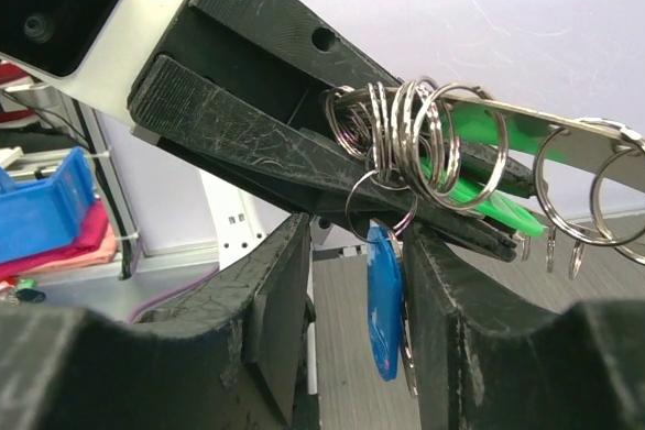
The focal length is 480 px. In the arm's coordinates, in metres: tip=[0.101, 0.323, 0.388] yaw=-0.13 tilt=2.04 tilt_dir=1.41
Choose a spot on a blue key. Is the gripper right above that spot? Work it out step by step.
Blue key: at (382, 299)
Spot straight below the gripper: (354, 229)
Offset right in the picture ≈ 0.008 m
Offset up in the picture ≈ -0.027 m
Picture right, in the arm's axes = (cos(yaw), sin(yaw)) = (cos(-0.13), sin(-0.13)) = (0.992, -0.130)
Picture up, in the arm's axes = (-sin(yaw), cos(yaw)) = (0.130, 0.992)
Move = offset right · picture right + offset up · picture up = 0.008 · (0.992, -0.130) + (-0.027) · (0.130, 0.992) = (0.004, -0.028) m
Target = tip + move = (0.101, 0.323) + (0.004, -0.028) = (0.105, 0.295) m
Length of the move = √(0.004² + (-0.028)²) = 0.028 m
Lined up (within 0.02 m)? 0.028 ≥ 0.02, so no
